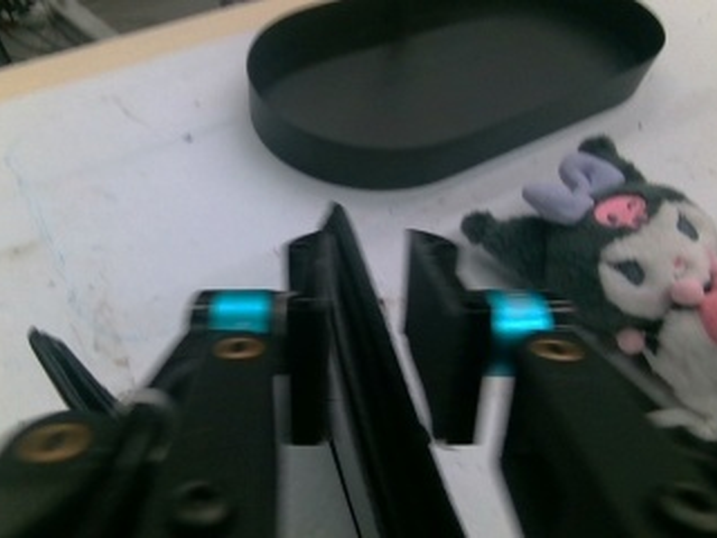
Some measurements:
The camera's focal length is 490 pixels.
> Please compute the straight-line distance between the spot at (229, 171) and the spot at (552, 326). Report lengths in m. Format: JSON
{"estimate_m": 0.221}
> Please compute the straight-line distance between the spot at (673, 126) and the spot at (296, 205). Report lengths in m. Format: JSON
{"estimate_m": 0.253}
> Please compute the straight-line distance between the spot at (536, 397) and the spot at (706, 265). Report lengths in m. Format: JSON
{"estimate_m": 0.166}
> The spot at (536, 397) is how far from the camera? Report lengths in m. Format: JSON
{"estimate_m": 0.069}
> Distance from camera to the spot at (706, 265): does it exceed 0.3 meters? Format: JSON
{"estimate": false}
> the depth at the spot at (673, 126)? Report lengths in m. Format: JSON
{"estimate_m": 0.328}
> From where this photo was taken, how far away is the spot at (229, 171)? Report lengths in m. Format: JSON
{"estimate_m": 0.269}
